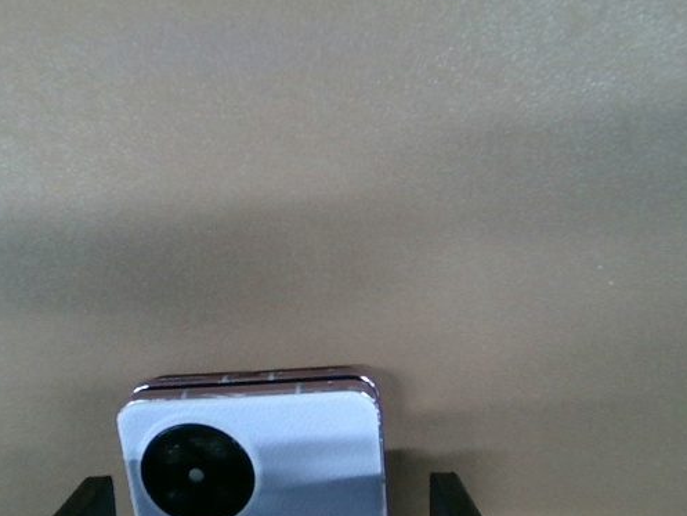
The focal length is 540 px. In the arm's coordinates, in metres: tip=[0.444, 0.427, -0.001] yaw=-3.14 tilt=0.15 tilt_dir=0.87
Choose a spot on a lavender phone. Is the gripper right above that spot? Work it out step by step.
Lavender phone: pixel (278, 489)
Spot straight below the gripper: (273, 484)
Error right in the picture ≈ 0.004 m
Error up in the picture ≈ 0.011 m
Picture right, in the arm's axes = (cos(yaw), sin(yaw)) = (cos(-3.14), sin(-3.14)) = (-1.000, -0.002)
Picture up, in the arm's axes = (-sin(yaw), cos(yaw)) = (0.002, -1.000)
Move = error right * picture right + error up * picture up = 0.004 * (-1.000, -0.002) + 0.011 * (0.002, -1.000) = (-0.004, -0.011) m
Goal = tip + move = (0.444, 0.427) + (-0.004, -0.011) = (0.440, 0.416) m
Length of the move = sqrt((-0.004)^2 + (-0.011)^2) = 0.012 m
Lined up (within 0.02 m)? 0.012 < 0.02, so yes
